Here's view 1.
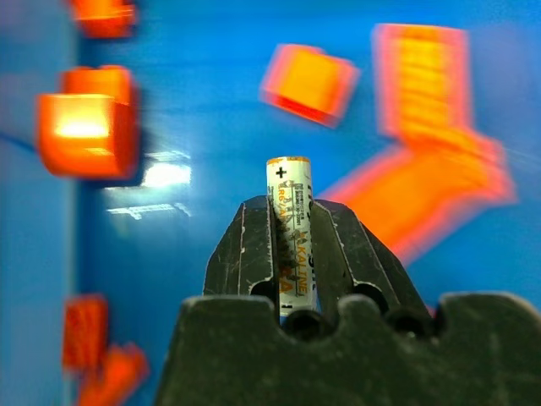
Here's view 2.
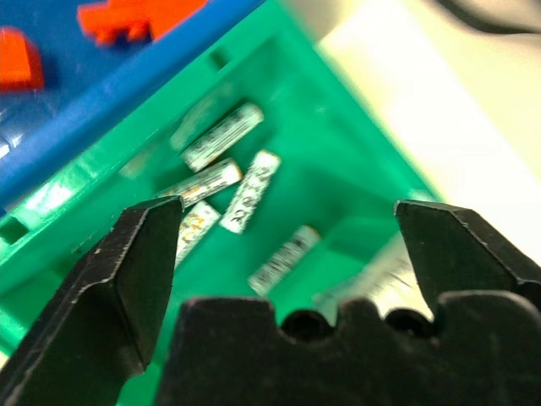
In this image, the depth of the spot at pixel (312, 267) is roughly 7.5 inches.
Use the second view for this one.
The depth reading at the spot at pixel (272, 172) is 7.6 inches.
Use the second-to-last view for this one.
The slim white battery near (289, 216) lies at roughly 4.0 inches from the camera.
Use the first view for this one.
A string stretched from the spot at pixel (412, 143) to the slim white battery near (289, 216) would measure 4.3 inches.
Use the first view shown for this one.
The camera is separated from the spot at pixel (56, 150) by 5.7 inches.
